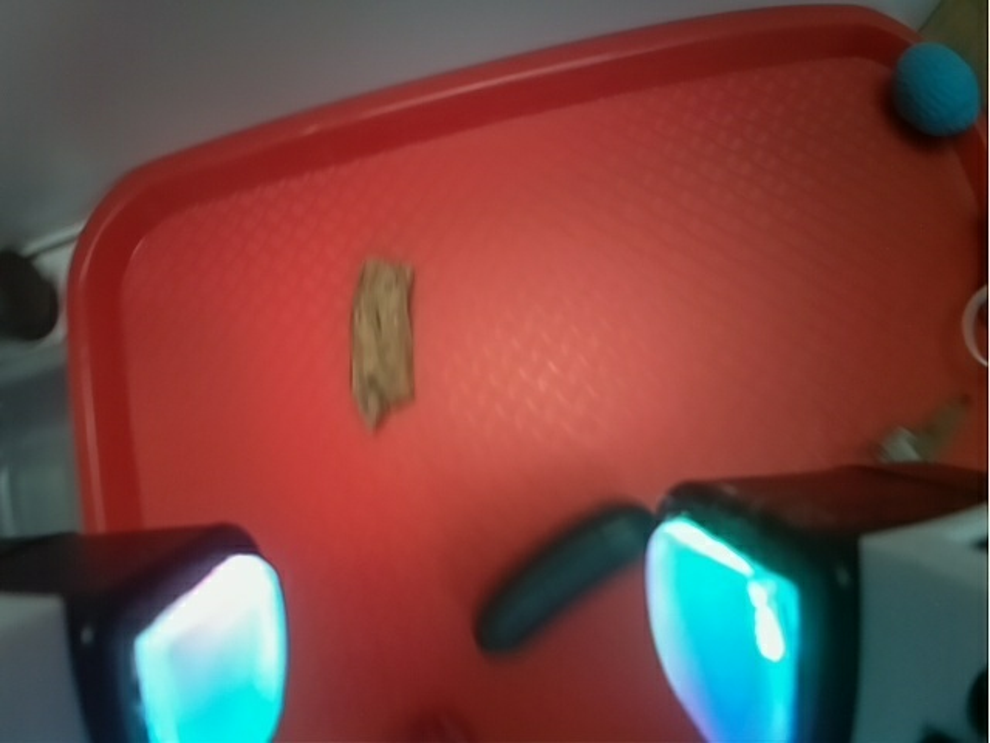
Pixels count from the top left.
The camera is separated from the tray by 8 inches.
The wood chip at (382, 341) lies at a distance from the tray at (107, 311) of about 5 inches.
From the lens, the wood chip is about 8 inches away.
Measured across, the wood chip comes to 1 inch.
